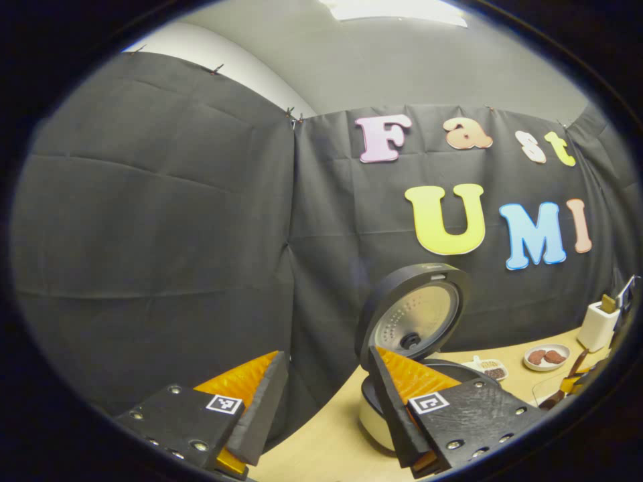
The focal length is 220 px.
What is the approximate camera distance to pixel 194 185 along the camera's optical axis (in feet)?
2.034

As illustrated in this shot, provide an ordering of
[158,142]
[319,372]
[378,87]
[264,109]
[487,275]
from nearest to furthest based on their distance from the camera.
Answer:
[158,142] < [487,275] < [319,372] < [264,109] < [378,87]

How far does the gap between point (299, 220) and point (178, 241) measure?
577 millimetres

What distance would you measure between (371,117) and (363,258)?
2.946ft

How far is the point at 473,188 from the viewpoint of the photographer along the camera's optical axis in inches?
28.70

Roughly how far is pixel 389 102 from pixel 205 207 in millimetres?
3019

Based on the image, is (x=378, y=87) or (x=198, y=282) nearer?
(x=198, y=282)

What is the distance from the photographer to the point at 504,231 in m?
0.668

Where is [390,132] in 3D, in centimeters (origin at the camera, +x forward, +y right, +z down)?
(94.7, 36.0, -65.1)

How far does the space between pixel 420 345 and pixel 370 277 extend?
0.492 meters

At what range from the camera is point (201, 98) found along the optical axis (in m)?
0.604

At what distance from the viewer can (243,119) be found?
83.5 centimetres

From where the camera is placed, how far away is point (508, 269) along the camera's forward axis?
637 millimetres

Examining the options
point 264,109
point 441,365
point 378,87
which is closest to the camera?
point 441,365

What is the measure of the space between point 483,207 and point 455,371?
2.523 feet

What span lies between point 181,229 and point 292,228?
540mm

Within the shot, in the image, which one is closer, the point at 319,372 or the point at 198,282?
the point at 198,282

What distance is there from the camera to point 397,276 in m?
0.327

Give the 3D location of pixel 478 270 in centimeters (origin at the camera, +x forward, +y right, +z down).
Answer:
(69.4, 64.0, 13.7)

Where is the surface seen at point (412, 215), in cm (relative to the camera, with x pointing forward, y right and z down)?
(83.1, 38.2, -12.3)

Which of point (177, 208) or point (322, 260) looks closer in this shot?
point (177, 208)

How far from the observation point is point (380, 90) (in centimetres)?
212.1

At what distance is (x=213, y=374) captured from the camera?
0.529 metres
